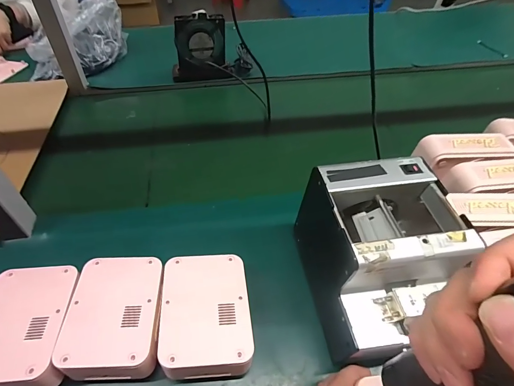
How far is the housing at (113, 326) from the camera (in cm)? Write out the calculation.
Endpoints: (106, 257), (106, 379)
Physical size ≈ 14.6 cm
Apparent size = 379 − 257 = 122 px
Focal length ≈ 300 px
Depth = focal length × physical size ÷ apparent size = 300 × 14.6 ÷ 122 = 35.9 cm
